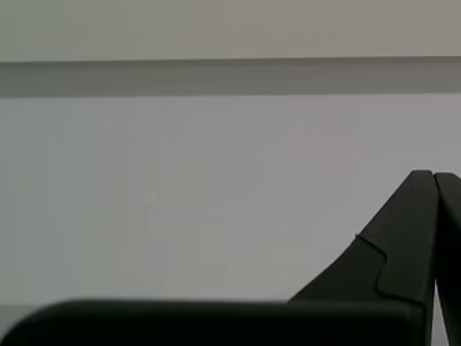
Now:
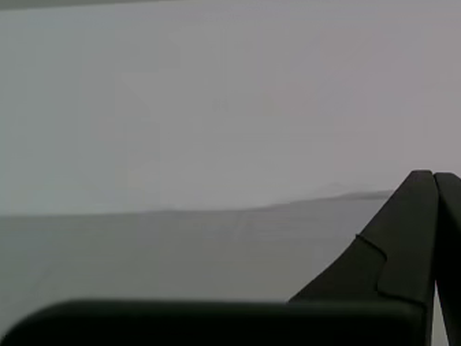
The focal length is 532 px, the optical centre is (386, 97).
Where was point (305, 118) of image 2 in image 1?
[300, 216]
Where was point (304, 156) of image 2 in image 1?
[296, 254]
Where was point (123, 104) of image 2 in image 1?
[118, 194]
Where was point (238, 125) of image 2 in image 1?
[232, 220]
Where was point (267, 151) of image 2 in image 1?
[259, 247]
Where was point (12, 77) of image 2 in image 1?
[10, 162]
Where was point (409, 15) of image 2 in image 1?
[407, 121]
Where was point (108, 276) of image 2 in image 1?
out of view
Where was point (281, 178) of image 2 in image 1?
[271, 275]
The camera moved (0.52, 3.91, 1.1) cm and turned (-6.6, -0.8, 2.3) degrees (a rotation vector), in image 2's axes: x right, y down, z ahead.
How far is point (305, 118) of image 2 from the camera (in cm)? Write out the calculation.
In image 1: (300, 216)
Lens distortion: small
Corrected for the turn = (300, 216) rotated by (6.6, 0.8, -2.3) degrees = (313, 156)
Shift in y = 156 − 118 = 38 px
Pixels from centre = 156 − 97 = 59 px
Depth = (focal length × move down − pixels from centre × move ahead) ÷ shift = (532 × 3.91 − 59 × 1.1) ÷ 38 = (2080.12 − 64.9) ÷ 38 = 2015.22 ÷ 38 = 53.0 cm
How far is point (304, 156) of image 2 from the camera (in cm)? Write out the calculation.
In image 1: (296, 254)
Lens distortion: small
Corrected for the turn = (296, 254) rotated by (6.6, 0.8, -2.3) degrees = (311, 192)
Shift in y = 192 − 156 = 36 px
Pixels from centre = 192 − 97 = 95 px
Depth = (focal length × move down − pixels from centre × move ahead) ÷ shift = (532 × 3.91 − 95 × 1.1) ÷ 36 = (2080.12 − 104.5) ÷ 36 = 1975.62 ÷ 36 = 54.9 cm
